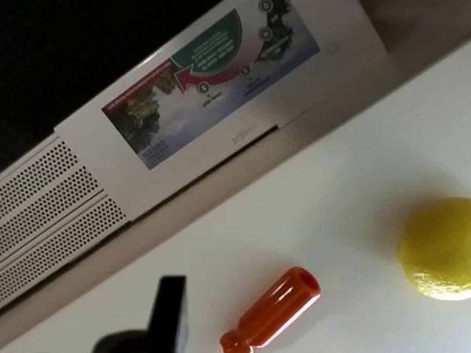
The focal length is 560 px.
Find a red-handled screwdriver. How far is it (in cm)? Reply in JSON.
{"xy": [280, 306], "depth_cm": 39.6}
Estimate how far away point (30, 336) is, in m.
0.44
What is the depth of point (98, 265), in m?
0.51
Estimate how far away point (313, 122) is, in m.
0.45
